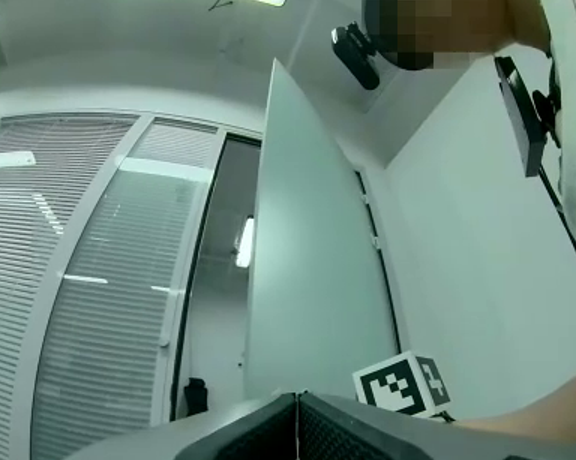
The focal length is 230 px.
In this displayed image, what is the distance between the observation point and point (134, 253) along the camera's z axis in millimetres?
707

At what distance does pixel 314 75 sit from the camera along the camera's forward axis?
2.193 m

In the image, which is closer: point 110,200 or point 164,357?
point 164,357

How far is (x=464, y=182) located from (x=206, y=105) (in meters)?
1.533

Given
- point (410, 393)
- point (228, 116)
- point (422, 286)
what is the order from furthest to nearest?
1. point (228, 116)
2. point (422, 286)
3. point (410, 393)

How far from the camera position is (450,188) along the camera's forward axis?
105.8cm

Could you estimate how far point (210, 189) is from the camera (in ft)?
3.191

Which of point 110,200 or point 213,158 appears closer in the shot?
point 110,200

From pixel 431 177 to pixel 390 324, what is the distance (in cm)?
88.7

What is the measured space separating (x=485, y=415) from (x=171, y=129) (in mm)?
1987

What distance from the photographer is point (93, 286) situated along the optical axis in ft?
1.954

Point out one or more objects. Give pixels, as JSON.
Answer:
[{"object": "door", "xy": [311, 280]}]

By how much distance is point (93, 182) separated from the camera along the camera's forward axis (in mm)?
820

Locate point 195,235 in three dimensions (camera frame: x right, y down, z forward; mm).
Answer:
(-337, 14, 807)

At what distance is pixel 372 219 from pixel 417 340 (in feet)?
2.211

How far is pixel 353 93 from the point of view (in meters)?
2.324

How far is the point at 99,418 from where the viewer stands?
1.239ft

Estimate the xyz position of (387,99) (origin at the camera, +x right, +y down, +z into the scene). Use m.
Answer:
(1.010, -1.408, 2.204)
